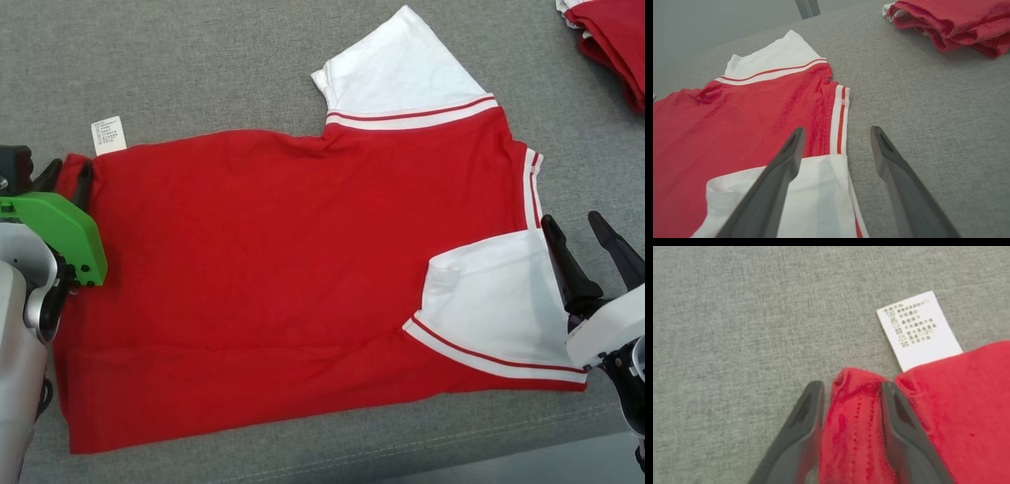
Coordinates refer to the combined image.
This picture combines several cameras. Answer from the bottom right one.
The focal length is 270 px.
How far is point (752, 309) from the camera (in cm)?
12.0
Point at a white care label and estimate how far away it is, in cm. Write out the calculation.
Position in the image: (919, 329)
Edge pixels: (890, 344), (946, 319)
Size in pixels = sqrt((946 - 890)**2 + (344 - 319)**2) = 61 px
True size ~ 2.7 cm
Depth = focal length * true size / size in pixels = 270 * 2.7 / 61 = 12.0 cm
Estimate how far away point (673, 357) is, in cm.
11.0
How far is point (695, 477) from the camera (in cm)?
9.0
